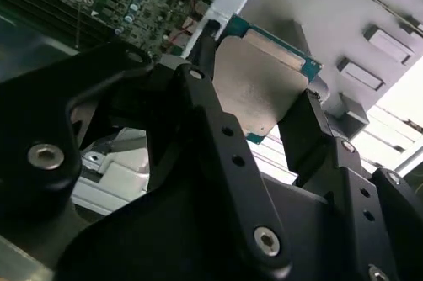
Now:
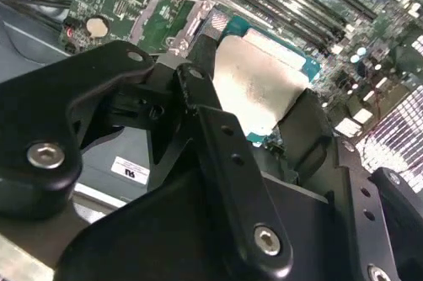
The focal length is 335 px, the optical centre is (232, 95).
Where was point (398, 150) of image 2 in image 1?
hidden
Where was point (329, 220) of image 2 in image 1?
on the gripper
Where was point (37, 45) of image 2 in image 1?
out of view
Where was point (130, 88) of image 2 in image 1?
on the gripper
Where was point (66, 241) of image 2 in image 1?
on the gripper
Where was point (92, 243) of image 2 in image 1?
on the gripper
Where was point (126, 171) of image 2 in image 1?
out of view
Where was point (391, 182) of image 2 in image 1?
on the gripper
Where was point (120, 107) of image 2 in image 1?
on the gripper
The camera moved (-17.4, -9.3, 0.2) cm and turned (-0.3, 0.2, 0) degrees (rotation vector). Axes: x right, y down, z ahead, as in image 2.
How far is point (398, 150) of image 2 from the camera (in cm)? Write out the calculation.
Same point in image 1: hidden, so can't triangulate
Depth by eye: about 31.5 cm
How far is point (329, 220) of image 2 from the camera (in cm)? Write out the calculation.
Same point in image 1: it moves with the camera, so can't triangulate
Depth by eye: about 8.6 cm
